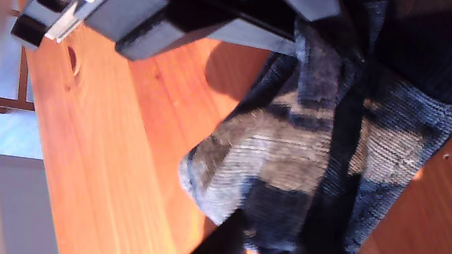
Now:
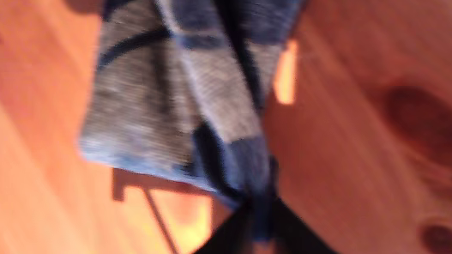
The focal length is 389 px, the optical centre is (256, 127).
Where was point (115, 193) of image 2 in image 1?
hidden
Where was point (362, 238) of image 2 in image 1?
out of view
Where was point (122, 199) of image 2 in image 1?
hidden
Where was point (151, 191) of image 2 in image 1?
hidden
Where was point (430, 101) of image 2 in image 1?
out of view
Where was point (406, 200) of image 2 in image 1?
out of view
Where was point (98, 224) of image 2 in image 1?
out of view
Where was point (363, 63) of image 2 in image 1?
out of view
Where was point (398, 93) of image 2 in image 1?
out of view
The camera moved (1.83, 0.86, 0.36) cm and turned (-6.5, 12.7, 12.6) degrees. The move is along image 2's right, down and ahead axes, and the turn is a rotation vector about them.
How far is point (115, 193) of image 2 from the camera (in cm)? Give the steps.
Match in image 1: hidden, so can't triangulate
Estimated depth ≈ 17.6 cm
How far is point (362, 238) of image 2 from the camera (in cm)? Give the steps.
Match in image 1: out of view, so can't triangulate
Estimated depth ≈ 14.7 cm
